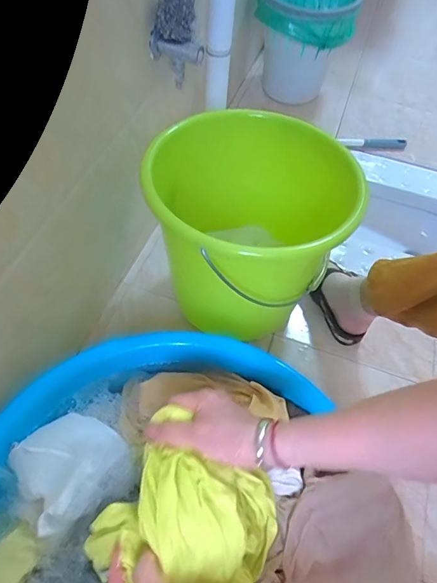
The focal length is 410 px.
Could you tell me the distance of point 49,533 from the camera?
1.528 feet

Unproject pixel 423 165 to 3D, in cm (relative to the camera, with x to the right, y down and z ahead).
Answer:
(55.8, -34.2, 110.8)

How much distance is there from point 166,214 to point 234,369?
0.231 m

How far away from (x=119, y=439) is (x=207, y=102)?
27.51 inches

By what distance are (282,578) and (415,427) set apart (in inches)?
9.11

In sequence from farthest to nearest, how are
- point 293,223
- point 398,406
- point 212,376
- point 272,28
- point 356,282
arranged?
point 272,28 > point 293,223 > point 356,282 > point 212,376 > point 398,406

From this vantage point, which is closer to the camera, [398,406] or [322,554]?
[398,406]

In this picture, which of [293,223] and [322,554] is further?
[293,223]

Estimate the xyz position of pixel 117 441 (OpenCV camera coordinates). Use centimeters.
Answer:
(-12.8, 19.1, 52.4)

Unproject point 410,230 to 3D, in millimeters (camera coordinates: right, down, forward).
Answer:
(510, -163, 1087)

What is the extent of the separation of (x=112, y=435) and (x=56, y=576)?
0.152 meters

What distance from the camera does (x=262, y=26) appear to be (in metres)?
1.052

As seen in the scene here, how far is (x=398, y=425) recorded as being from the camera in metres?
0.319

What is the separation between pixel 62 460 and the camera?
490 millimetres

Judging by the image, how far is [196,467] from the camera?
38.7cm

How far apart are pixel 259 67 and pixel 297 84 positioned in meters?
0.124

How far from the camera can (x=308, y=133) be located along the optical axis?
2.116 ft

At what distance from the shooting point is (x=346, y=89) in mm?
1204

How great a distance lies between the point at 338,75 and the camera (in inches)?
46.02

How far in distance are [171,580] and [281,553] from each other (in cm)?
15.0

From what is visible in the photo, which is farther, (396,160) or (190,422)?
(396,160)

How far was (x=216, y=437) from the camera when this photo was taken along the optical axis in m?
0.387

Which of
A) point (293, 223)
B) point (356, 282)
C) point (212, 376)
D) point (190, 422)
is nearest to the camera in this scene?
point (190, 422)
